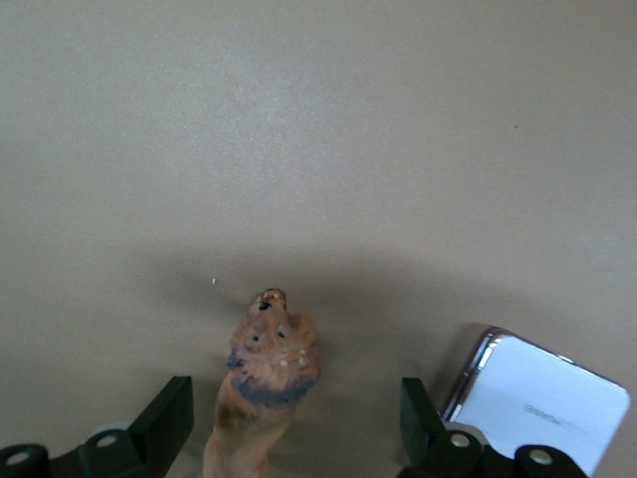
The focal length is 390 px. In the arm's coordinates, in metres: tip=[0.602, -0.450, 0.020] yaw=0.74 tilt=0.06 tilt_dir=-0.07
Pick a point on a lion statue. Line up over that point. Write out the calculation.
Lion statue: pixel (264, 373)
Where the gripper would land: (297, 389)
Error right in the image ≈ -0.012 m
Error up in the image ≈ 0.015 m
Image right, in the arm's axes = (cos(yaw), sin(yaw)) = (cos(0.74), sin(0.74)) = (0.738, 0.674)
Image up, in the arm's axes = (-sin(yaw), cos(yaw)) = (-0.674, 0.738)
Move = error right × image right + error up × image up = -0.012 × (0.738, 0.674) + 0.015 × (-0.674, 0.738) = (-0.019, 0.003) m
New position = tip + move = (0.602, -0.450) + (-0.019, 0.003) = (0.583, -0.447) m
Length of the move = √((-0.019)² + 0.003²) = 0.019 m
Lined up before moving (within 0.02 m)? 0.019 < 0.02, so yes
